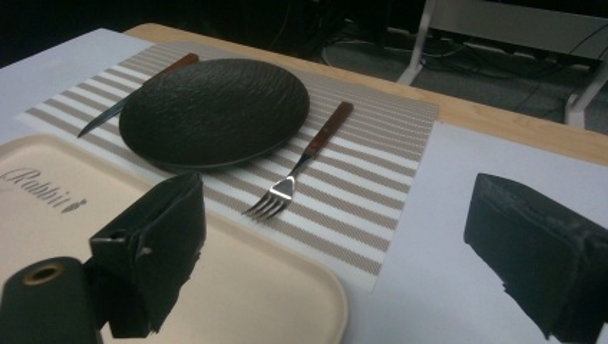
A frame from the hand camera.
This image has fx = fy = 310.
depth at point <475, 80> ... 1.620 m.
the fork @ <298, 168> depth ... 0.309 m.
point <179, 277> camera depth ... 0.076 m.
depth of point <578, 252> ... 0.059 m.
